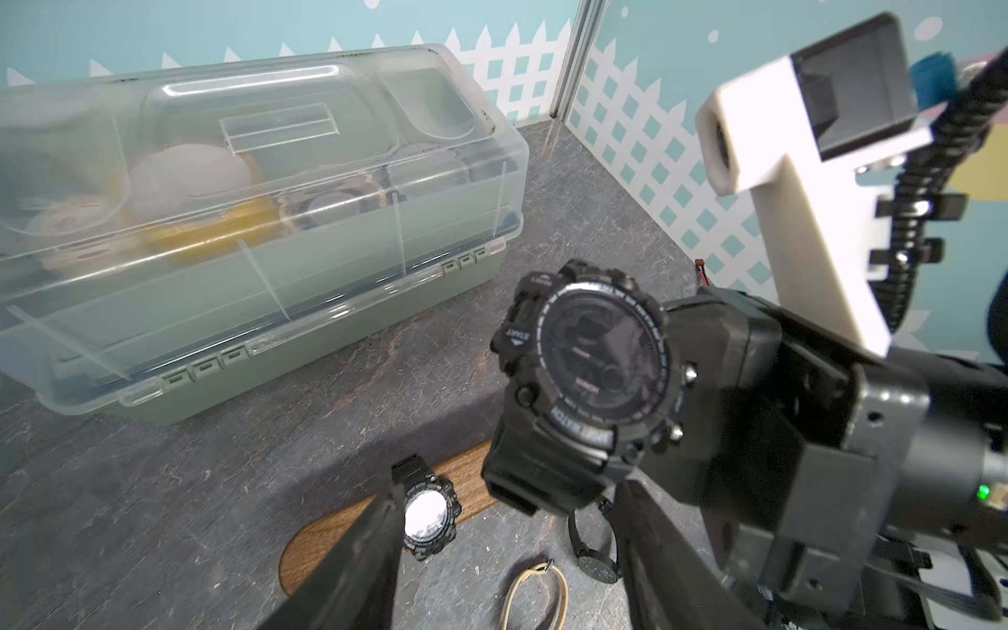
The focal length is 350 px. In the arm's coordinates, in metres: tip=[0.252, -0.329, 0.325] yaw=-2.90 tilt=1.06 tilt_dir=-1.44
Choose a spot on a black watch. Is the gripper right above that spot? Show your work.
Black watch: pixel (432, 508)
Spot straight below the gripper: (456, 536)
Offset right in the picture ≈ -0.020 m
Offset up in the picture ≈ 0.017 m
Picture right, in the arm's axes = (cos(yaw), sin(yaw)) = (cos(-2.90), sin(-2.90)) = (-0.971, -0.239)
Picture up, in the arm's axes = (-sin(yaw), cos(yaw)) = (0.239, -0.971)
Move = offset right * picture right + offset up * picture up = -0.020 * (-0.971, -0.239) + 0.017 * (0.239, -0.971) = (0.023, -0.012) m
New position = tip + move = (0.252, -0.329) + (0.023, -0.012) = (0.275, -0.341) m
Length of the move = sqrt(0.023^2 + (-0.012)^2) = 0.026 m
Lined up (within 0.02 m)? 0.026 >= 0.02, so no
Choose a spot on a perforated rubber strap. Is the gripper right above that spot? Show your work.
Perforated rubber strap: pixel (544, 567)
Spot straight below the gripper: (456, 536)
Offset right in the picture ≈ 0.094 m
Offset up in the picture ≈ -0.022 m
Picture right, in the arm's axes = (cos(yaw), sin(yaw)) = (cos(-2.90), sin(-2.90)) = (-0.971, -0.239)
Picture up, in the arm's axes = (-sin(yaw), cos(yaw)) = (0.239, -0.971)
Move = offset right * picture right + offset up * picture up = 0.094 * (-0.971, -0.239) + (-0.022) * (0.239, -0.971) = (-0.097, -0.001) m
New position = tip + move = (0.252, -0.329) + (-0.097, -0.001) = (0.155, -0.330) m
Length of the move = sqrt((-0.097)^2 + (-0.001)^2) = 0.097 m
Lined up (within 0.02 m)? 0.097 >= 0.02, so no
